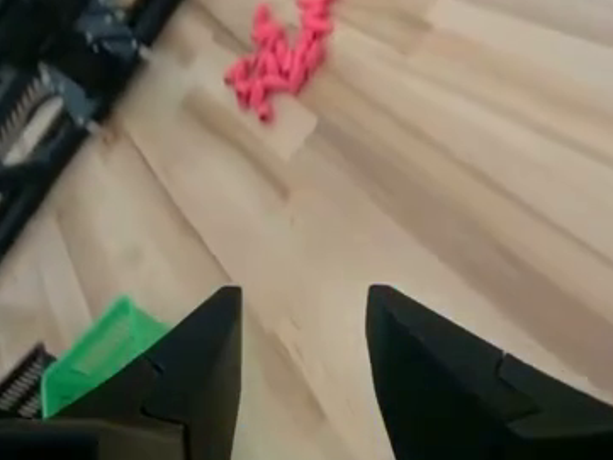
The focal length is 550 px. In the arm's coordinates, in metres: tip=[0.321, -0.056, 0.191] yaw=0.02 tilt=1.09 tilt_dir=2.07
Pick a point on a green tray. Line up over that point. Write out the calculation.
Green tray: pixel (128, 328)
Spot straight below the gripper: (585, 432)
Offset right in the image ~ -0.275 m
Offset up in the image ~ 0.098 m
Image right, in the arm's axes = (cos(yaw), sin(yaw)) = (cos(0.02), sin(0.02)) = (1.000, 0.020)
Image up, in the arm's axes = (-sin(yaw), cos(yaw)) = (-0.020, 1.000)
Move = offset right * image right + offset up * image up = -0.275 * (1.000, 0.020) + 0.098 * (-0.020, 1.000) = (-0.277, 0.092) m
Goal = tip + move = (0.321, -0.056) + (-0.277, 0.092) = (0.044, 0.036) m
Distance to move = sqrt((-0.277)**2 + 0.092**2) = 0.292 m
Lined up to begin with (within 0.02 m)? 0.292 >= 0.02, so no
